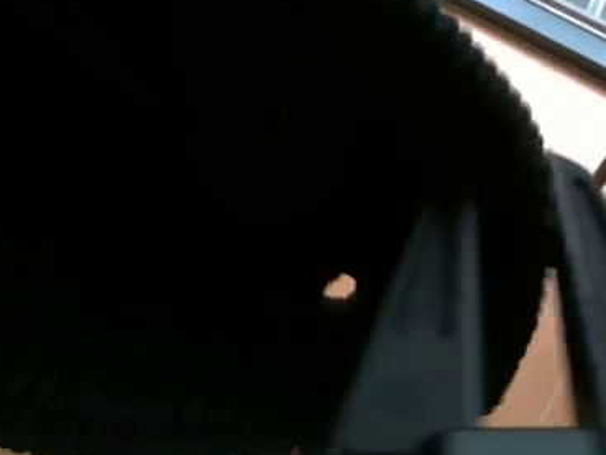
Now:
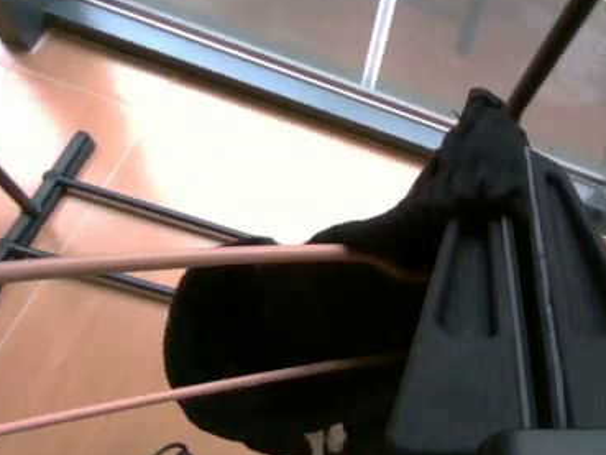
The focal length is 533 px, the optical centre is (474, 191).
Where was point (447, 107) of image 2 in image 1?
out of view
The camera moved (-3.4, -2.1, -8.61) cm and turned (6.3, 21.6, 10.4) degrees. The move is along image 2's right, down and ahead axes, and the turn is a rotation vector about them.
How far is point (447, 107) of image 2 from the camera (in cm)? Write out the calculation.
Same point in image 1: out of view, so can't triangulate
Depth by eye ~ 135.2 cm
